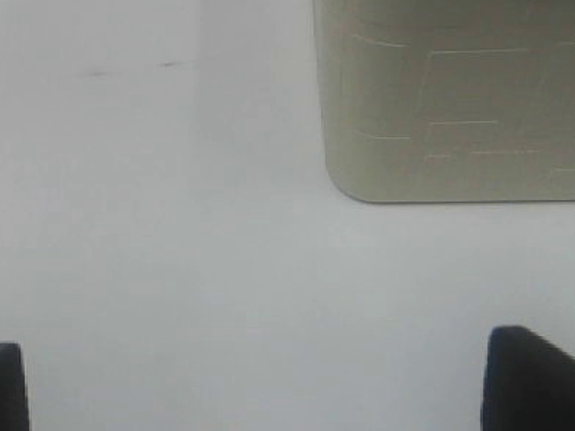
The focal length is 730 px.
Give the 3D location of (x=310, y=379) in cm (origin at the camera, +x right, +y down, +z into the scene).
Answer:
(1.1, 8.2, 37.2)

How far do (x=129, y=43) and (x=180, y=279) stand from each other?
0.212m

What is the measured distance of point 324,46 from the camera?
0.381m

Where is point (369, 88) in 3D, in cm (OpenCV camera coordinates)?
(4.1, -6.4, 36.9)

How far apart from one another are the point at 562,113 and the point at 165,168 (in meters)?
0.230

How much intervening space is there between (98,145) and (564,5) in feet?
0.936

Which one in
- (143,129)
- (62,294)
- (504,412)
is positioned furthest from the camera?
(143,129)

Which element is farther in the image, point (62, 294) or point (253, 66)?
point (253, 66)

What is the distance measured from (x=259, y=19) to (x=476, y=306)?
0.274 meters

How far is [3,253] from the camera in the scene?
415 mm

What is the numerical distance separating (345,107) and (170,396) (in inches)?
6.89

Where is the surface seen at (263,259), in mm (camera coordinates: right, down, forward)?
(-14, 25, 416)

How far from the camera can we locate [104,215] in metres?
0.433

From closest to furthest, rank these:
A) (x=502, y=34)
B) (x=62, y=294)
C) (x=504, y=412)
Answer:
(x=504, y=412), (x=502, y=34), (x=62, y=294)

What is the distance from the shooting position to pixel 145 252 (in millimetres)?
417

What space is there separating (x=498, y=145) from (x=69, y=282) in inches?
9.71

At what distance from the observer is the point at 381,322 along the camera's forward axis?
39.3 centimetres

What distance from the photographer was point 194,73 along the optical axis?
0.510 meters

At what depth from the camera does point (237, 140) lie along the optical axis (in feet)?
1.544

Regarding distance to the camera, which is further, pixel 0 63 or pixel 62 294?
pixel 0 63

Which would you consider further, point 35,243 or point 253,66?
point 253,66

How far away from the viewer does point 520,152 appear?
404 millimetres

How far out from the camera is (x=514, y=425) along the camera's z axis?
11.2 cm
